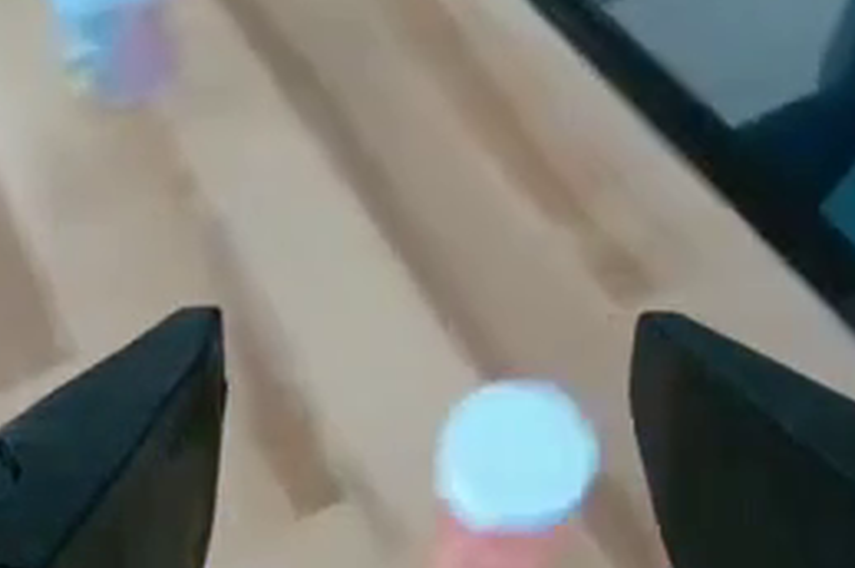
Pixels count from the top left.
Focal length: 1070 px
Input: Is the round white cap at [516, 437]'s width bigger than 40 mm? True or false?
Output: false
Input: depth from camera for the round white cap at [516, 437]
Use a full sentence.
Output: The round white cap at [516, 437] has a depth from the camera of 185 mm.
